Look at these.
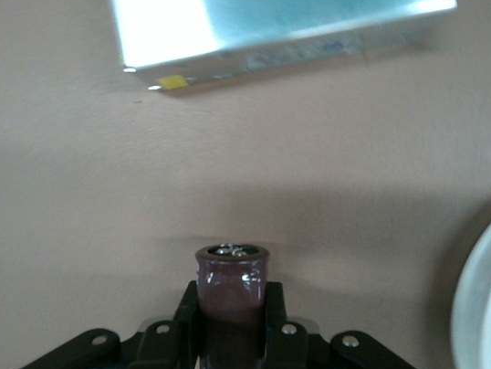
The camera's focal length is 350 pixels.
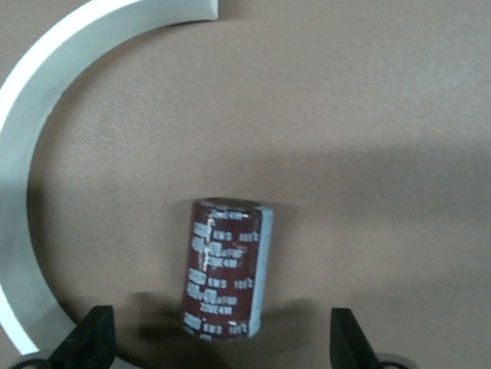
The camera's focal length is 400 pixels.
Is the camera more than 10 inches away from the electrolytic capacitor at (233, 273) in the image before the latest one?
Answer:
Nope.
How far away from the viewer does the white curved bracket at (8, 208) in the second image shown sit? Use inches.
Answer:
5.9
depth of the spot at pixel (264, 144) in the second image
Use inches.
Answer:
6.2
